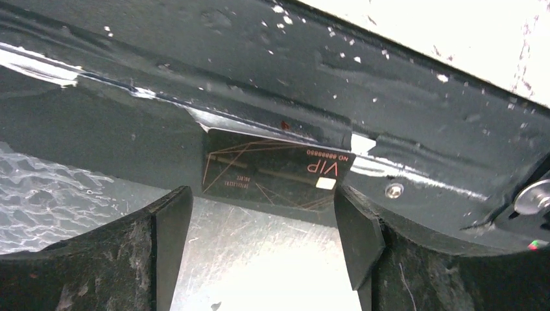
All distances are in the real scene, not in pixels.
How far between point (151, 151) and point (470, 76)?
0.181 m

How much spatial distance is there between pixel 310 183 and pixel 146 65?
4.50 inches

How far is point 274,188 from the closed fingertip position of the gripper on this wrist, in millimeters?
33

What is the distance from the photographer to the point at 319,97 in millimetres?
151

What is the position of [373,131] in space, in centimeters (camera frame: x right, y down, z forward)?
(5.6, -1.5, 16.4)

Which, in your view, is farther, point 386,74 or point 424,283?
point 386,74

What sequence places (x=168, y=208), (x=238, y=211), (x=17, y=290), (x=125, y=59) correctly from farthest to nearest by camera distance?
(x=238, y=211)
(x=125, y=59)
(x=168, y=208)
(x=17, y=290)

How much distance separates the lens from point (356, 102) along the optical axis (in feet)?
0.504

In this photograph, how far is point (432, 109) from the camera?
0.515ft

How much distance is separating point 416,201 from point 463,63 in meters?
0.091

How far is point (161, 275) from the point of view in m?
0.107

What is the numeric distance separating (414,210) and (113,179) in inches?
7.90

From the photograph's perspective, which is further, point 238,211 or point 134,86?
point 238,211

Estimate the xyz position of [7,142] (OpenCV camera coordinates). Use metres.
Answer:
(-0.153, -0.008, 0.158)

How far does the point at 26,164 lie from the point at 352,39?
0.654 ft

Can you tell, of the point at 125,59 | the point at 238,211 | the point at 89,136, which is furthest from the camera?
the point at 238,211

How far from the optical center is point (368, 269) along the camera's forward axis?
3.93 inches

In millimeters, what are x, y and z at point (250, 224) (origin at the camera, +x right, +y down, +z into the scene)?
(-19, 48, 202)

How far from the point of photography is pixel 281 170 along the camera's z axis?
173mm

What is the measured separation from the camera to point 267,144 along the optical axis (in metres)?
0.161

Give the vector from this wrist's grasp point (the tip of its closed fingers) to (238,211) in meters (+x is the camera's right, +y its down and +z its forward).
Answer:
(-0.020, 0.019, 0.045)

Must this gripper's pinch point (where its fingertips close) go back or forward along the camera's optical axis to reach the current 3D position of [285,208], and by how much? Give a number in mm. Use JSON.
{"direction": "forward", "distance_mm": 44}

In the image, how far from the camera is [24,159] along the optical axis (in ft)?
0.541

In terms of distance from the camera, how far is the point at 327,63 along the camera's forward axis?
0.463 feet

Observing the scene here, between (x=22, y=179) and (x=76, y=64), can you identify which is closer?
(x=76, y=64)

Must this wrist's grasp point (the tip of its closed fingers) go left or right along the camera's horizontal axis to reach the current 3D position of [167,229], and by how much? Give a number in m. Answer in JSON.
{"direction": "left", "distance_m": 0.038}
